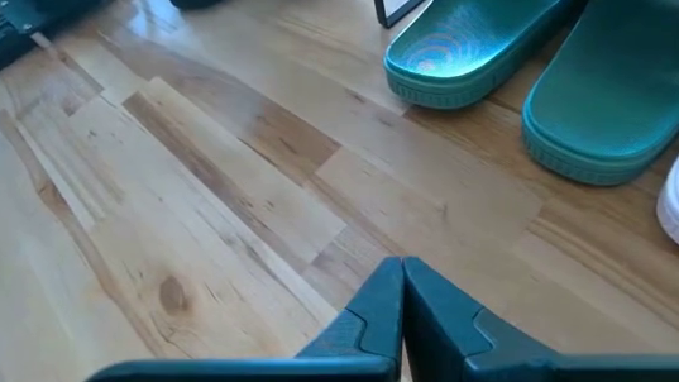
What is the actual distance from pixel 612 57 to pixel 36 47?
619 mm

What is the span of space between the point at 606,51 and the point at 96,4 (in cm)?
58.3

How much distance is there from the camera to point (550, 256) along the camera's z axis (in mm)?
220

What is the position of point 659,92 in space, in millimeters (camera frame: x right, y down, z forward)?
(186, -57, 228)

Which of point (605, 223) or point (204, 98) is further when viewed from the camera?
point (204, 98)

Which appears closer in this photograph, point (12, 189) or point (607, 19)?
point (607, 19)

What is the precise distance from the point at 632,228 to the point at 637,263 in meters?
0.021

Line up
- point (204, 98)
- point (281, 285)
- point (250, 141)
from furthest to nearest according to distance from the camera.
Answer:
point (204, 98), point (250, 141), point (281, 285)

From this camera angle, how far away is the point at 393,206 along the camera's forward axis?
0.265 m

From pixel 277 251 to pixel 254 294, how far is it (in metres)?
0.031

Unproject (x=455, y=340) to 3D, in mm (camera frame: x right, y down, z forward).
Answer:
(18, 23, 61)

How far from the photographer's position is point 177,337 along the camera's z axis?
257 mm

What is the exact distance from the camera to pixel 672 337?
0.604ft

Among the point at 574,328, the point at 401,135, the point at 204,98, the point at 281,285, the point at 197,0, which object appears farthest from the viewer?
the point at 197,0

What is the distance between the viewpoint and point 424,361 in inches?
3.09

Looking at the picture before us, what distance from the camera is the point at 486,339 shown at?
6.2 centimetres

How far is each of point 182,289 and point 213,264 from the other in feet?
0.080

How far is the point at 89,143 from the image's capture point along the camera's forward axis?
0.393 meters

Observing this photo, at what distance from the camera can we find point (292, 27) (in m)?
0.408

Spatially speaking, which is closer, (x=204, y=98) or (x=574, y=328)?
(x=574, y=328)

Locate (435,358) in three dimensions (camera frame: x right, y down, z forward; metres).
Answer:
(0.017, 0.029, 0.070)

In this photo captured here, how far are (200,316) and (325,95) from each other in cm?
19.2

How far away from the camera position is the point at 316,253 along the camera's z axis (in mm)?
262
